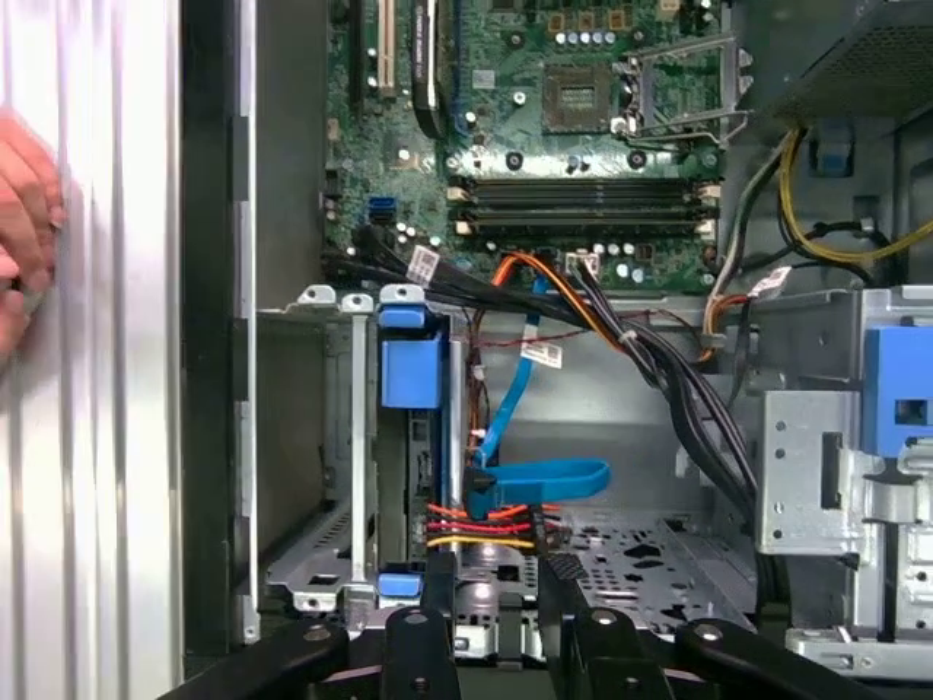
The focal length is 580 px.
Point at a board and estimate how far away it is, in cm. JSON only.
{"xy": [535, 88], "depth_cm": 35.9}
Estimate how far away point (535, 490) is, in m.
0.215
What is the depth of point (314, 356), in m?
0.363
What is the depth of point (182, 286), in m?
0.216
